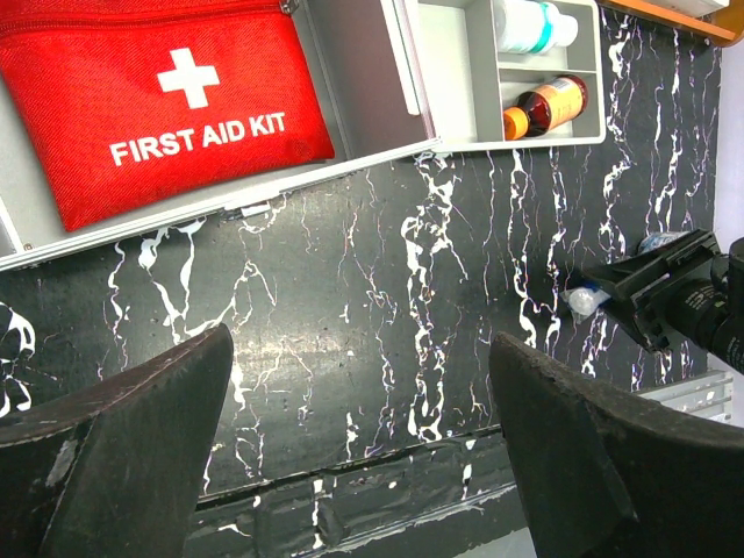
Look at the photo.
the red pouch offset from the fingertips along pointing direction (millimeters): 177
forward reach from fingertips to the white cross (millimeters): 198
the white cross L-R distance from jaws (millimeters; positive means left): 109
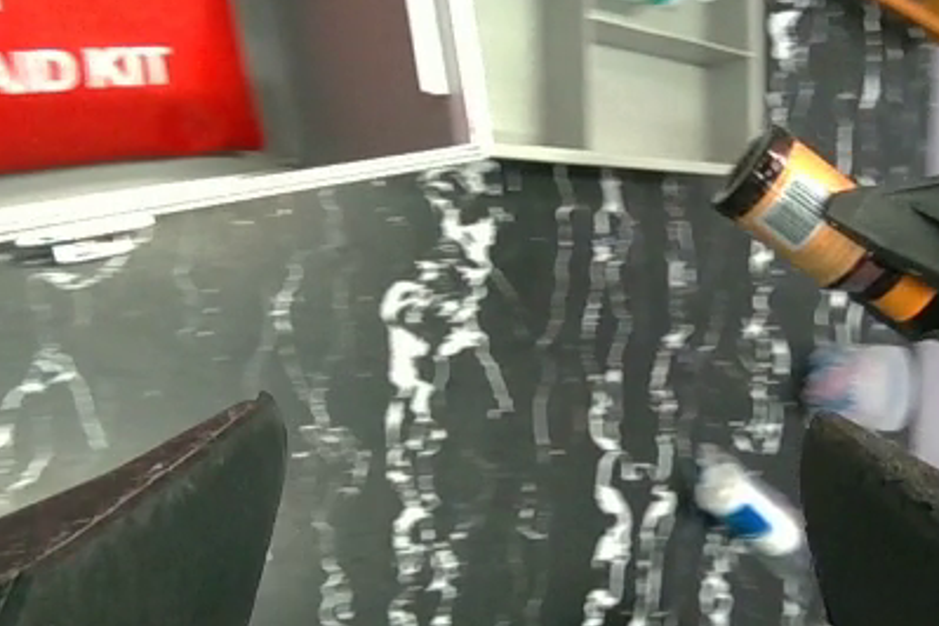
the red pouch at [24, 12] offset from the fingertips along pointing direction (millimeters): 163
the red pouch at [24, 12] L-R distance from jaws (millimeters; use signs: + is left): 157
